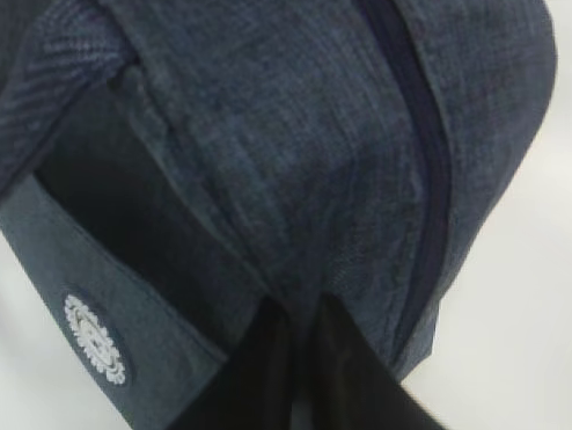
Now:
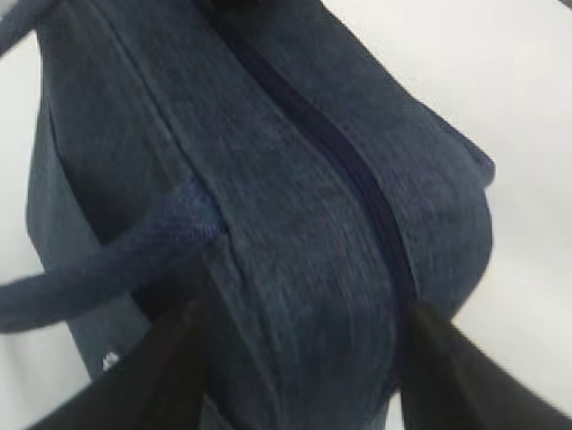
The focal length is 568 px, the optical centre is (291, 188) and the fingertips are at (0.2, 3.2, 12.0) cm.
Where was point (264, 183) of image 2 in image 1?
[199, 5]
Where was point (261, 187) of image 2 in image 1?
[193, 10]
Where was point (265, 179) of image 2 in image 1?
out of view
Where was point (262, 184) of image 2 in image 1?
[195, 7]
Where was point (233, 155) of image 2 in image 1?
out of view
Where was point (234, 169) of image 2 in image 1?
out of view
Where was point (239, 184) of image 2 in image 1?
[155, 4]
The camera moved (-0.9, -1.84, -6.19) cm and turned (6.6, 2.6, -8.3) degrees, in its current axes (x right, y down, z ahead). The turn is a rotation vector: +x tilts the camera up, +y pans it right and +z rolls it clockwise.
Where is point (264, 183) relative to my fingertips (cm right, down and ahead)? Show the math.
Same point in image 1: (199, 5)
Lens distortion: small
Corrected for the turn = (199, 5) rotated by (-6.6, -2.6, 8.3) degrees = (198, 61)
Disparity in y = 61 − 183 = -122 px
Pixels from centre = 61 − 188 = -127 px
Depth = (focal length × move down − pixels from centre × move ahead) / disparity = (568 × (-1.84) − (-127) × (-6.19)) / (-122) = (-1045.12 − 786.13) / (-122) = -1831.25 / (-122) = 15.0 cm
Right of the camera = (x − centre x) × depth / focal length = (264 − 291) × 15.0 / 568 = -0.7 cm
Down from the camera = (y − centre y) × depth / focal length = (183 − 188) × 15.0 / 568 = -0.1 cm
From the fingertips = (right, down, depth) − fingertips = (-0.7, -0.1, 15.0) − (0.2, 3.2, 12.0) = (-0.9, -3.3, 3.0) cm
Would the fingertips close on that exact spot? no
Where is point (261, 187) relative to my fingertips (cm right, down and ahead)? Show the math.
Same point in image 1: (193, 10)
Lens distortion: small
Corrected for the turn = (193, 10) rotated by (-6.6, -2.6, 8.3) degrees = (191, 65)
Disparity in y = 65 − 187 = -122 px
Pixels from centre = 65 − 188 = -123 px
Depth = (focal length × move down − pixels from centre × move ahead) / disparity = (568 × (-1.84) − (-123) × (-6.19)) / (-122) = (-1045.12 − 761.37) / (-122) = -1806.49 / (-122) = 14.8 cm
Right of the camera = (x − centre x) × depth / focal length = (261 − 291) × 14.8 / 568 = -0.8 cm
Down from the camera = (y − centre y) × depth / focal length = (187 − 188) × 14.8 / 568 = 0.0 cm
From the fingertips = (right, down, depth) − fingertips = (-0.8, 0.0, 14.8) − (0.2, 3.2, 12.0) = (-1.0, -3.2, 2.8) cm
Would the fingertips close on that exact spot? no
